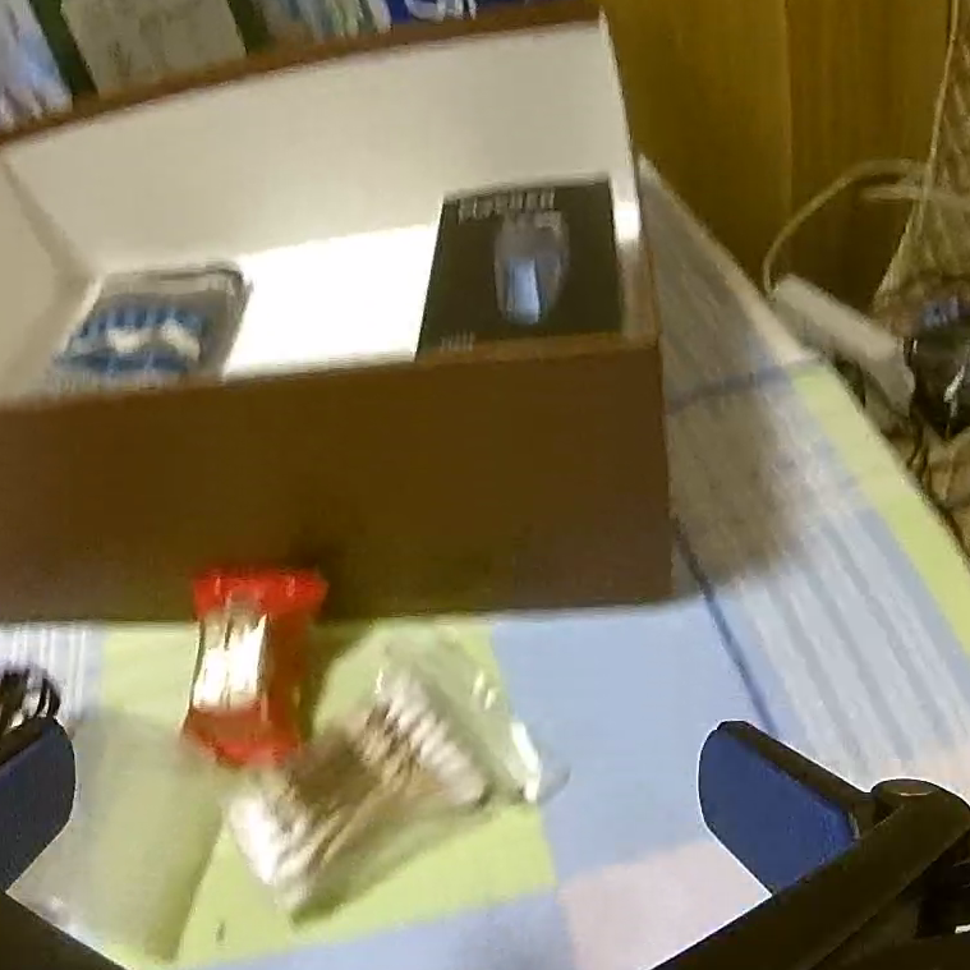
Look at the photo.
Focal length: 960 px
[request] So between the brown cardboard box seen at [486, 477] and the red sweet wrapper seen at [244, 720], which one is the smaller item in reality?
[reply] red sweet wrapper
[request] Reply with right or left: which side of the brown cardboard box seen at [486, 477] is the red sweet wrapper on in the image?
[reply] left
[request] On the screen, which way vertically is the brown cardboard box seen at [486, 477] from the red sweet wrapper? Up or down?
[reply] up
